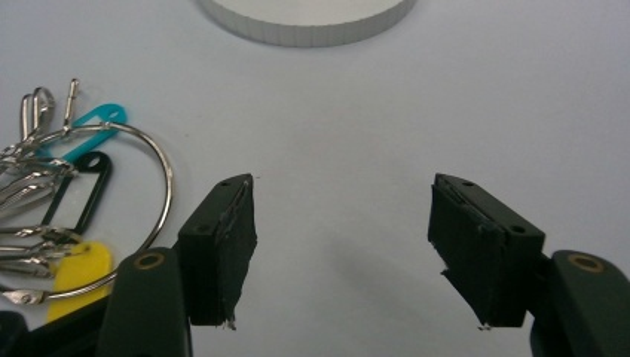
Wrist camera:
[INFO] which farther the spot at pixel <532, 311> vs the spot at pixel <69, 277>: spot at pixel <69, 277>
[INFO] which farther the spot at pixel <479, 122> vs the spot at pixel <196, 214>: spot at pixel <479, 122>
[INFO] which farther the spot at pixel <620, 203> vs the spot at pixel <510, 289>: spot at pixel <620, 203>
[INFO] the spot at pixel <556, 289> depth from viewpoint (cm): 6
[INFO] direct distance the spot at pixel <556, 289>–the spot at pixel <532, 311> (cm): 1
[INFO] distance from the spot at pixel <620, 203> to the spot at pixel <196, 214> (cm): 20
